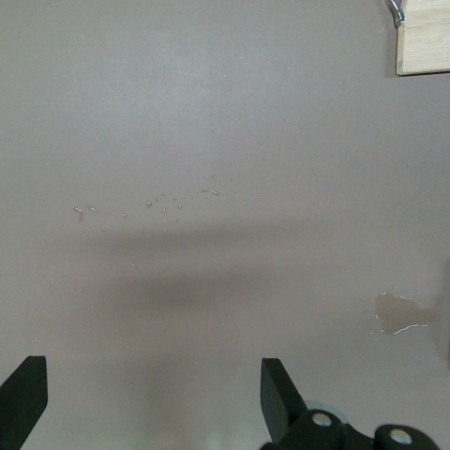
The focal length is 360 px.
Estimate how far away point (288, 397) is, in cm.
11.7
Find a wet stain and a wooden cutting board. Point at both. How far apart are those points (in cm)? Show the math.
Wet stain: at (400, 315), depth ≈ 55.8 cm
Wooden cutting board: at (439, 37), depth ≈ 46.9 cm
Offset across the image ≈ 38.2 cm
Depth offset = 55.8 - 46.9 = 8.9 cm
Straight-line distance = √(offset across the image² + depth offset²) = √(38.2² + 8.9²) = 39.2 cm
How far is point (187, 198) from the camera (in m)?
0.533
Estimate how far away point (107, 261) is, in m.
0.558
